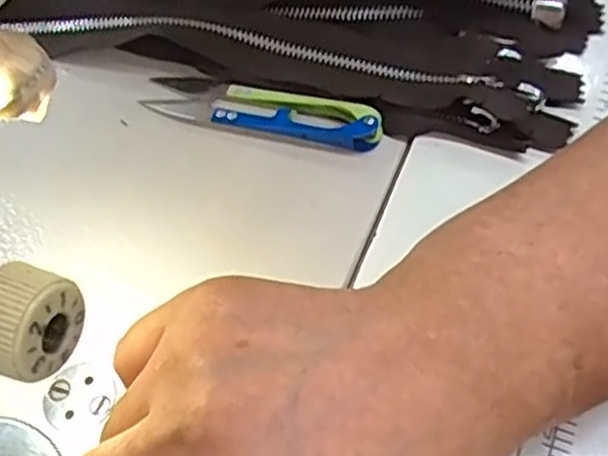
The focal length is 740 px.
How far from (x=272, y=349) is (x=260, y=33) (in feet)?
0.59

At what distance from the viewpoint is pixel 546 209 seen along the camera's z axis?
0.21m

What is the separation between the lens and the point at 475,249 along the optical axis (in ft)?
0.68

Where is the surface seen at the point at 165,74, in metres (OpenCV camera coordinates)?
(-0.060, -0.067, 0.332)

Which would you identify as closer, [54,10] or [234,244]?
[234,244]

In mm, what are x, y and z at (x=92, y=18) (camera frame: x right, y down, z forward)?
(-96, -95, 348)

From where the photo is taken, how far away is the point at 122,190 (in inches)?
12.23

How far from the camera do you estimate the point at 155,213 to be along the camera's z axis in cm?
30.5

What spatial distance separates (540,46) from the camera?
31.6 centimetres

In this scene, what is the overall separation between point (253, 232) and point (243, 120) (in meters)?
0.05

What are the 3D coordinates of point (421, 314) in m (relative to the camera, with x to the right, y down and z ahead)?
(0.032, 0.023, 0.199)

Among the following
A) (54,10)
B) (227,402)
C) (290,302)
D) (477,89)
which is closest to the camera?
(227,402)

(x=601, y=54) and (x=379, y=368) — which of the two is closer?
(x=379, y=368)

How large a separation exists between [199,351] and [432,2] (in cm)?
21.4

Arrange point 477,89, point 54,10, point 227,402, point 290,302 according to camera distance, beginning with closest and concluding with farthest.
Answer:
1. point 227,402
2. point 290,302
3. point 477,89
4. point 54,10

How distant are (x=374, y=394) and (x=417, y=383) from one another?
1.2cm

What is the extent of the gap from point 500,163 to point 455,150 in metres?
0.02

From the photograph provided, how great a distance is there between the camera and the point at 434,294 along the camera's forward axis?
20.2 centimetres

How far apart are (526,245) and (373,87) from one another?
4.97 inches

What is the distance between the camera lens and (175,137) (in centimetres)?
31.5

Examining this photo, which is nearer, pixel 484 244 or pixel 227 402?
pixel 227 402

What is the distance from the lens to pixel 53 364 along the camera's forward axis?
13.4 cm

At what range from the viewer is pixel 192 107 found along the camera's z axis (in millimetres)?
319
